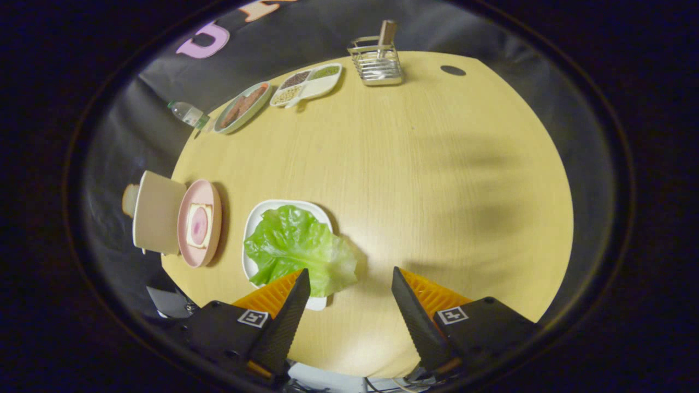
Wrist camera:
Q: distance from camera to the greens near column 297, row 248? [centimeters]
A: About 19.5cm
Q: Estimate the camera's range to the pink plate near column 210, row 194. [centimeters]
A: About 28.6cm
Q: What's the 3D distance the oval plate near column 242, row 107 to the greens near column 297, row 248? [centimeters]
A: About 47.4cm
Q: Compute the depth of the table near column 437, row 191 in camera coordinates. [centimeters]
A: About 19.4cm
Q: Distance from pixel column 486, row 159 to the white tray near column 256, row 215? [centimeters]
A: About 34.0cm
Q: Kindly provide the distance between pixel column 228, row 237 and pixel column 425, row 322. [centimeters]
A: About 33.1cm
